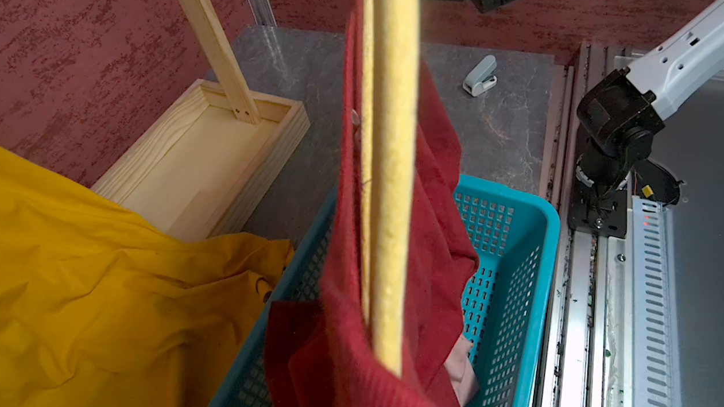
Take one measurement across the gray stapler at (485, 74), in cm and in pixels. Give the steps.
True size ≈ 7.2 cm
Opposite edges: (467, 93), (497, 64)
Size in pixels = √((497 − 467)² + (93 − 64)²) = 42 px
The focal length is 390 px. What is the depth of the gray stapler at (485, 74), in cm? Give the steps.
Depth = focal length × true size ÷ size in pixels = 390 × 7.2 ÷ 42 = 66.9 cm
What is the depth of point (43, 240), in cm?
45.1
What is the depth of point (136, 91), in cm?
69.8
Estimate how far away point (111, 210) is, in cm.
48.5
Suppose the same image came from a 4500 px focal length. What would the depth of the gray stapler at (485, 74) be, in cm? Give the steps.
Depth = focal length × true size ÷ size in pixels = 4500 × 7.2 ÷ 42 = 771.4 cm
